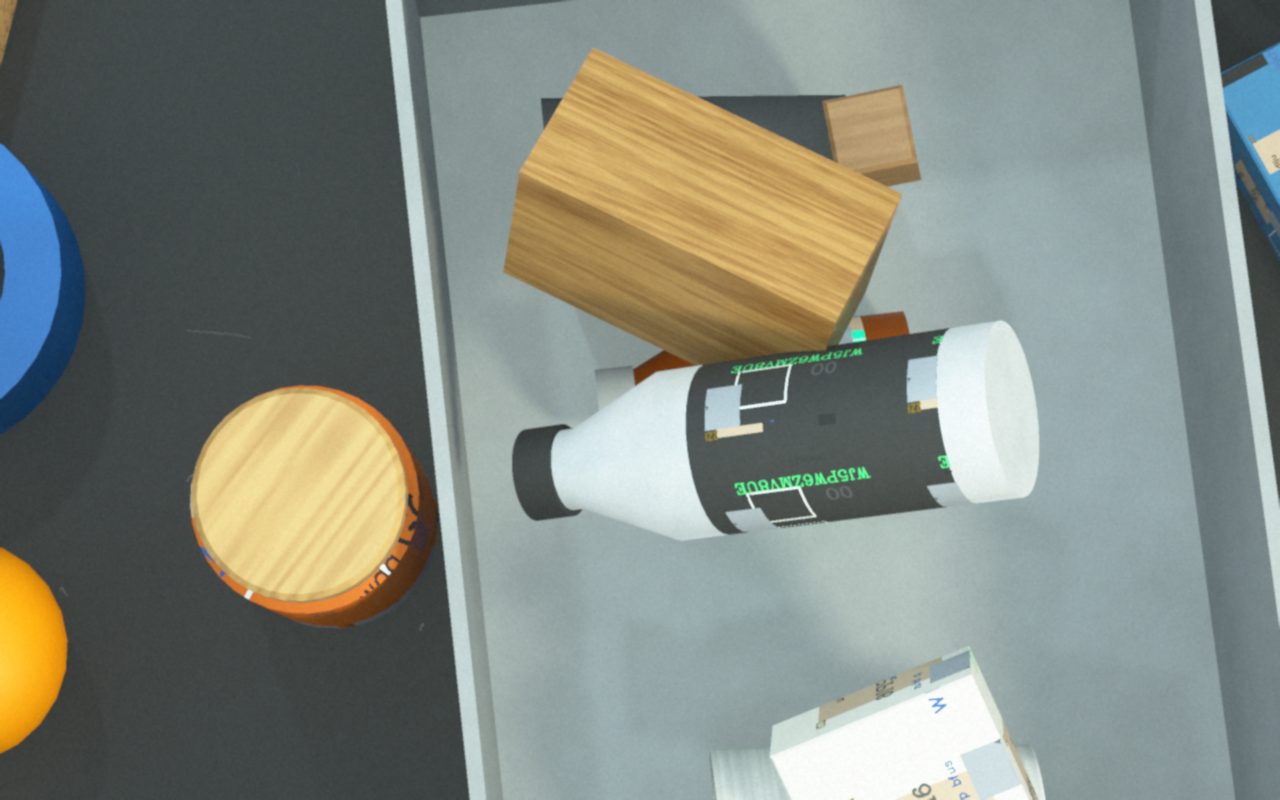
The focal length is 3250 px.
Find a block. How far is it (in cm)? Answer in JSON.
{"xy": [692, 222], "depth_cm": 99.6}
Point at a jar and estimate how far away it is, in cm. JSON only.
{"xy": [314, 507], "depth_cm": 100.9}
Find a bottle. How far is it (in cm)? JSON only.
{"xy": [798, 438], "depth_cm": 98.8}
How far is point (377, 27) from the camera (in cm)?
115.4
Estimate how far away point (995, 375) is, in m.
0.979
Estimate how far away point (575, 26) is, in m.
1.151
